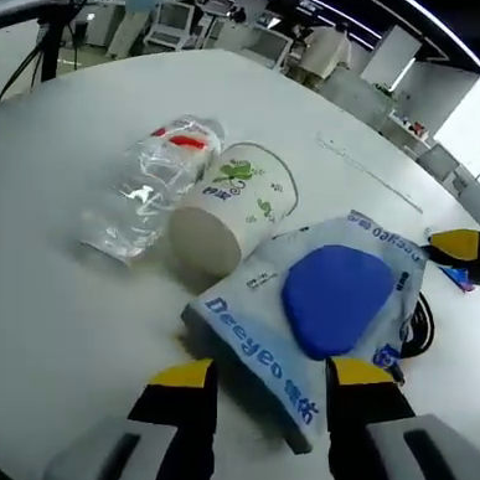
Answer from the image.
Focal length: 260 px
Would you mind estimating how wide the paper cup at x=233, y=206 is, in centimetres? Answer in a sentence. It's about 5.3 cm across.
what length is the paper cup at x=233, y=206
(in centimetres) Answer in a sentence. I'd guess 10.2 cm.
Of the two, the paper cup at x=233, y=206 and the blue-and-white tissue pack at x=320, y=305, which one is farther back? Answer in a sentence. The blue-and-white tissue pack is farther.
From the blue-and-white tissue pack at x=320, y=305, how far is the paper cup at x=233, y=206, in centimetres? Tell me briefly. 8.7 cm
